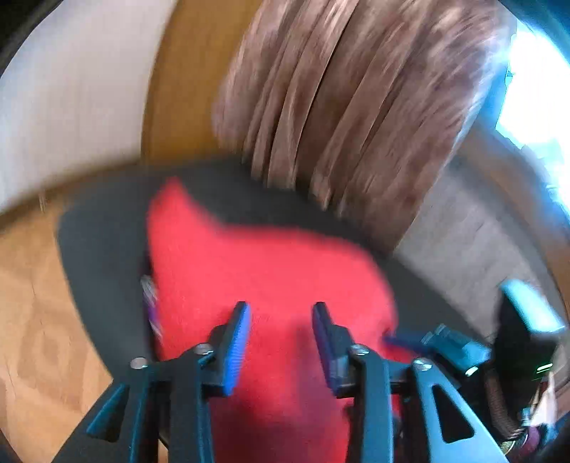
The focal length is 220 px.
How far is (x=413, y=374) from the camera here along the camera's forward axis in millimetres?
56

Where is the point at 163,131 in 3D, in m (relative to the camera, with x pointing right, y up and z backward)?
(-0.492, 0.475, -0.732)

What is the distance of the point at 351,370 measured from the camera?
0.066m

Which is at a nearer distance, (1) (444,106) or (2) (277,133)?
(1) (444,106)

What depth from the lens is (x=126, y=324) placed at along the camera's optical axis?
0.176 m

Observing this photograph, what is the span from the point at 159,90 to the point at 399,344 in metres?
1.030

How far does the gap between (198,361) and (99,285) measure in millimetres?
222

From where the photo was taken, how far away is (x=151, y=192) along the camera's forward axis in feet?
1.055

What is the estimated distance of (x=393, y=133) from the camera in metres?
0.310

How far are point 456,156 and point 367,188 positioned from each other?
252 mm

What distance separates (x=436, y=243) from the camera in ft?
1.551

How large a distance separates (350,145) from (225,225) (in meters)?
0.269

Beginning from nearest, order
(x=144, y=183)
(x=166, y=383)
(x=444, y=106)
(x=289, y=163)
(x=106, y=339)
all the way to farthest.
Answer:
(x=166, y=383), (x=106, y=339), (x=444, y=106), (x=144, y=183), (x=289, y=163)

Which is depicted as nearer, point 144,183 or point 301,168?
point 144,183

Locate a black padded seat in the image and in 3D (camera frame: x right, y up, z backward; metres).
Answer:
(100, 232), at (-0.256, 0.019, -0.232)

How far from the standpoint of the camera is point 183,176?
377mm

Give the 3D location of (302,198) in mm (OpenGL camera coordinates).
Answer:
(44, 98, -454)

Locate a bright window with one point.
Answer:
(534, 107)

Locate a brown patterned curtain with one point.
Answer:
(356, 107)

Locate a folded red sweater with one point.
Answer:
(249, 271)

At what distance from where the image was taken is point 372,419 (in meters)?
0.041
